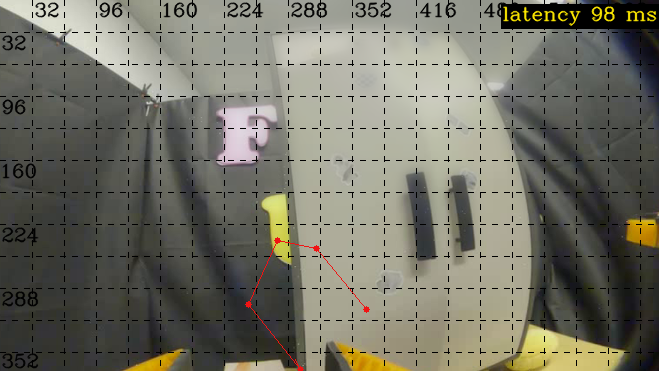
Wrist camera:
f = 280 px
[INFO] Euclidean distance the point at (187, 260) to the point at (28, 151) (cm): 69.0
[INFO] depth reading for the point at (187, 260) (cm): 85.9
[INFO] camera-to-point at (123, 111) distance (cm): 82.6
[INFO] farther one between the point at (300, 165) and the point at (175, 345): point at (175, 345)
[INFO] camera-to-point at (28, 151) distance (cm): 38.1
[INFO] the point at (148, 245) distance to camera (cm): 82.9
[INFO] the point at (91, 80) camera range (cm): 64.3
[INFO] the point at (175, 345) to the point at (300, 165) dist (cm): 90.0
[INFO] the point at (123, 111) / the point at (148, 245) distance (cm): 61.8
